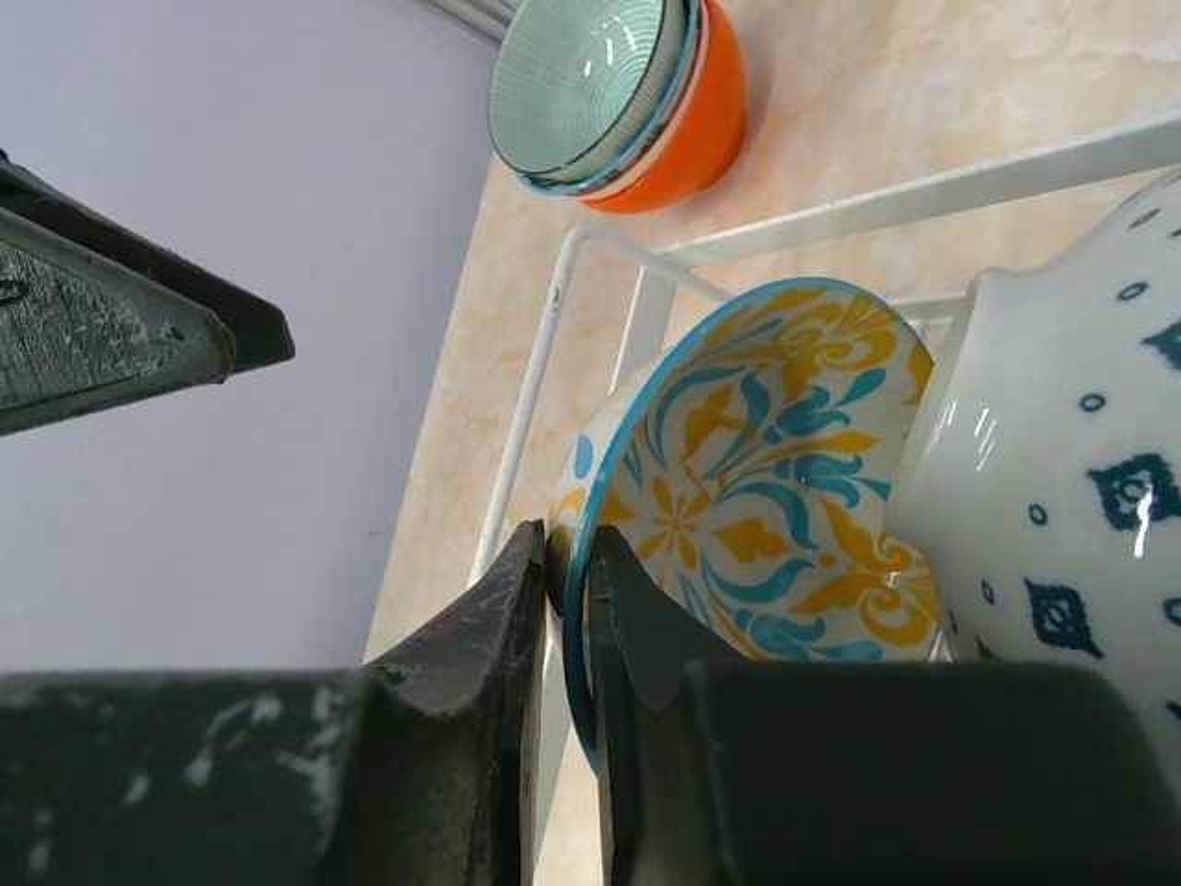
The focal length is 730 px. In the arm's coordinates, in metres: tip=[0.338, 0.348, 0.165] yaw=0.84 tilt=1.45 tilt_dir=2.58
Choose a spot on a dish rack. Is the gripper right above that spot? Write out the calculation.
Dish rack: pixel (1146, 146)
Going straight down, the gripper lands at: (842, 616)
Error right in the image ≈ 0.106 m
Error up in the image ≈ 0.035 m
Image right, in the arm's axes = (cos(yaw), sin(yaw)) = (cos(0.84), sin(0.84)) = (0.667, 0.745)
Image up, in the arm's axes = (-sin(yaw), cos(yaw)) = (-0.745, 0.667)
Move = error right × image right + error up × image up = 0.106 × (0.667, 0.745) + 0.035 × (-0.745, 0.667) = (0.045, 0.102) m
Goal = tip + move = (0.338, 0.348) + (0.045, 0.102) = (0.383, 0.450) m
Distance to move = √(0.045² + 0.102²) = 0.111 m
Lined up (within 0.02 m)? 0.111 ≥ 0.02, so no
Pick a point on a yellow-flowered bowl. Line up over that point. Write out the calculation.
Yellow-flowered bowl: pixel (740, 462)
Going straight down, the gripper lands at: (842, 616)
Error right in the image ≈ -0.001 m
Error up in the image ≈ 0.038 m
Image right, in the arm's axes = (cos(yaw), sin(yaw)) = (cos(0.84), sin(0.84)) = (0.667, 0.745)
Image up, in the arm's axes = (-sin(yaw), cos(yaw)) = (-0.745, 0.667)
Move = error right × image right + error up × image up = -0.001 × (0.667, 0.745) + 0.038 × (-0.745, 0.667) = (-0.029, 0.025) m
Goal = tip + move = (0.338, 0.348) + (-0.029, 0.025) = (0.309, 0.373) m
Distance to move = √((-0.029)² + 0.025²) = 0.038 m
Lined up already (within 0.02 m)? 0.038 ≥ 0.02, so no
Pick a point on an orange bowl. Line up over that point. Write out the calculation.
Orange bowl: pixel (703, 148)
Going straight down, the gripper lands at: (842, 616)
Error right in the image ≈ -0.037 m
Error up in the image ≈ 0.230 m
Image right, in the arm's axes = (cos(yaw), sin(yaw)) = (cos(0.84), sin(0.84)) = (0.667, 0.745)
Image up, in the arm's axes = (-sin(yaw), cos(yaw)) = (-0.745, 0.667)
Move = error right × image right + error up × image up = -0.037 × (0.667, 0.745) + 0.230 × (-0.745, 0.667) = (-0.196, 0.126) m
Goal = tip + move = (0.338, 0.348) + (-0.196, 0.126) = (0.142, 0.474) m
Distance to move = √((-0.196)² + 0.126²) = 0.233 m
Lined up already (within 0.02 m)? 0.233 ≥ 0.02, so no
